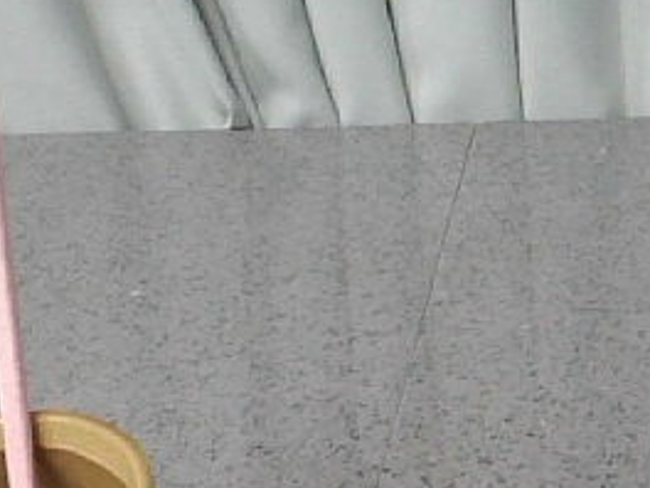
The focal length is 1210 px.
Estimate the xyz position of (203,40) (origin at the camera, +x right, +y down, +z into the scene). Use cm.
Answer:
(-7.4, -12.4, 77.3)

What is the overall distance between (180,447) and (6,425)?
206 millimetres

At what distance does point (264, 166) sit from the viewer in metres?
0.756

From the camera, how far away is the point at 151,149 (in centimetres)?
80.1

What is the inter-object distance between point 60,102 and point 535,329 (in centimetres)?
40.7

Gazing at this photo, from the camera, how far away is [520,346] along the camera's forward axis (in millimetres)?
553

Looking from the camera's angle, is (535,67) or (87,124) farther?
(87,124)

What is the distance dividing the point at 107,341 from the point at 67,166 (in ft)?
0.712

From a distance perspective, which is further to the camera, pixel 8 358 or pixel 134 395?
pixel 134 395

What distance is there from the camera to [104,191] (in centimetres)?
75.6

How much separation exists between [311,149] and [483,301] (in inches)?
8.52

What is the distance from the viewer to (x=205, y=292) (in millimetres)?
637

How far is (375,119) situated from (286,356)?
0.254m

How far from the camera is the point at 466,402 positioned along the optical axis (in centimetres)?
52.2

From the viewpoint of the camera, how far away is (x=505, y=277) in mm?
607

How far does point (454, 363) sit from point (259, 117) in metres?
0.308

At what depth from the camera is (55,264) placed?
68.4cm

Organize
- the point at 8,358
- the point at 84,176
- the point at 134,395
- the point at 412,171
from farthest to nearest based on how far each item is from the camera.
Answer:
the point at 84,176
the point at 412,171
the point at 134,395
the point at 8,358

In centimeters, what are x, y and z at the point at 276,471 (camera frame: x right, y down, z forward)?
(-2.0, 9.4, 50.2)

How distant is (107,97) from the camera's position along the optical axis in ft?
2.711

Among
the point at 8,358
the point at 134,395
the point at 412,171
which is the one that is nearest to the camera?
the point at 8,358

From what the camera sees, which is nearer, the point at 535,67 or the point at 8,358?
the point at 8,358

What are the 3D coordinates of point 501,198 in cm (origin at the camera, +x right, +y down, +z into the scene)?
(9.9, -2.6, 68.0)
